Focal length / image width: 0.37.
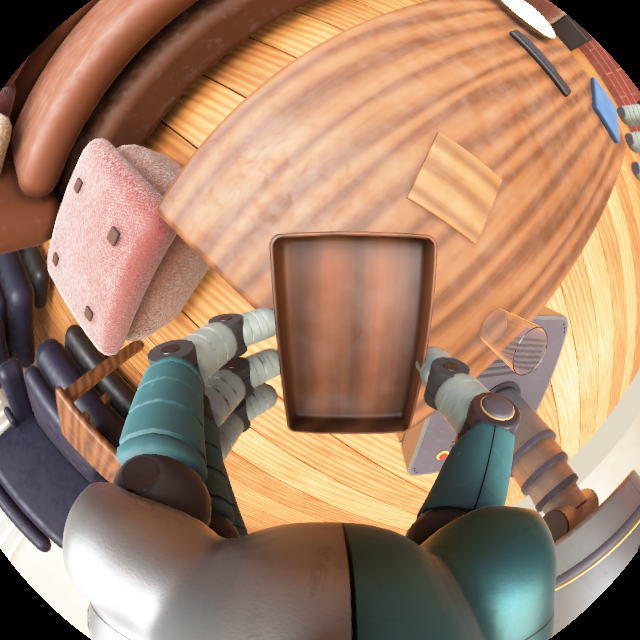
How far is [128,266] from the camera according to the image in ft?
1.22

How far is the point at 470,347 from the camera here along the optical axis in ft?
1.15

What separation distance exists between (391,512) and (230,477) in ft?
3.82

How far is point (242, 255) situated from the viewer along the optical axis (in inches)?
12.68

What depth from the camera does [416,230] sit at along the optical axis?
11.70 inches

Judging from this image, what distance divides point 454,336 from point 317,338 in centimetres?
26.5

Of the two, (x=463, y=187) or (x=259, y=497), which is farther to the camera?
(x=259, y=497)

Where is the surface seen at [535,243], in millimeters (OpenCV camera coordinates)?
(381, -135, 280)

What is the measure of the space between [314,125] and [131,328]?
0.68 m

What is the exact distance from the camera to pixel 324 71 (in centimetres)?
21.7

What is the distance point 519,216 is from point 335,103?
0.34 meters

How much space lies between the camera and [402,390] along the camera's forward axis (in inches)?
8.44

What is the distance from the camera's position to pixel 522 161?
0.768 feet

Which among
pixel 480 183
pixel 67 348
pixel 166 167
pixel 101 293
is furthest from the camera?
pixel 67 348

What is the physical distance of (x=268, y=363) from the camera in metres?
0.18

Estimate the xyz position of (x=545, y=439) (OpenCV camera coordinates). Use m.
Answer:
(0.555, 0.294, 0.338)

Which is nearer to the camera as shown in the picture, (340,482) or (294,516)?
(340,482)

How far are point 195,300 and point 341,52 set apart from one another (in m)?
0.87

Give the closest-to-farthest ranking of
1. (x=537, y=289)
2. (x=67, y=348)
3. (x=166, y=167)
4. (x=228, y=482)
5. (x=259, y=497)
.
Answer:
(x=228, y=482) < (x=537, y=289) < (x=166, y=167) < (x=67, y=348) < (x=259, y=497)

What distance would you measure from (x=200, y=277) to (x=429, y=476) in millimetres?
1559

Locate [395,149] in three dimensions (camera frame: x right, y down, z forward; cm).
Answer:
(10.5, -23.8, 26.0)

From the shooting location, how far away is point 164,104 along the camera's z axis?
423 mm

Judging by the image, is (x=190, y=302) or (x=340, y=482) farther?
(x=340, y=482)
